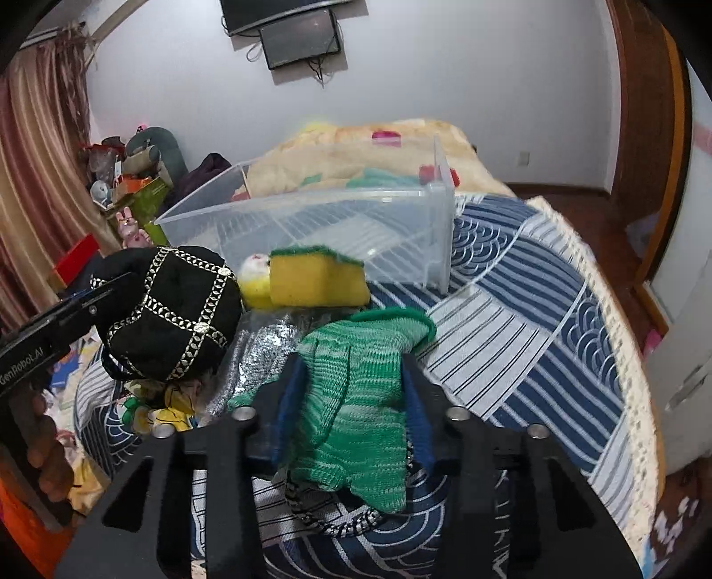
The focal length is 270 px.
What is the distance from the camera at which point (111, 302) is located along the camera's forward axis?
114 mm

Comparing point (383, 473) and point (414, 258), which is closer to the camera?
point (383, 473)

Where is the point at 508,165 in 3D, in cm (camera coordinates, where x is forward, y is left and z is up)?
(139.2, -102.5, 83.0)

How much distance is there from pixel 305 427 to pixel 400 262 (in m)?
0.123

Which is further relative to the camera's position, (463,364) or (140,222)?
(140,222)

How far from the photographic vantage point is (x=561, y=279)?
15.7 cm

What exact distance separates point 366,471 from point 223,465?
0.052 metres

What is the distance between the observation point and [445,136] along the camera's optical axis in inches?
26.65

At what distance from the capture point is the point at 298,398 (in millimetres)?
95

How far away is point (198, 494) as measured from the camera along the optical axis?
0.103 m

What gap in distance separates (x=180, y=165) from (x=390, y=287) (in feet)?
5.943

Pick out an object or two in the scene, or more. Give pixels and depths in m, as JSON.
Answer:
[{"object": "small yellow-white plush", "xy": [256, 281], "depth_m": 0.171}, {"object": "green knitted glove", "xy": [356, 401], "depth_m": 0.098}, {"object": "silver sequin cloth", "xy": [262, 351], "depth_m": 0.141}]

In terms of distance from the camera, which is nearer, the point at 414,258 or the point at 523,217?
the point at 414,258

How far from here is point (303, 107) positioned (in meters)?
1.258

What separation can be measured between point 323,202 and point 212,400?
0.432ft

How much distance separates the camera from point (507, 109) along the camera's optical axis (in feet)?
3.716

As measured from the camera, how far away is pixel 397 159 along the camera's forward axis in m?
0.273

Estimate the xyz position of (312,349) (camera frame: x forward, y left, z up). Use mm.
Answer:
(119, 15, -23)
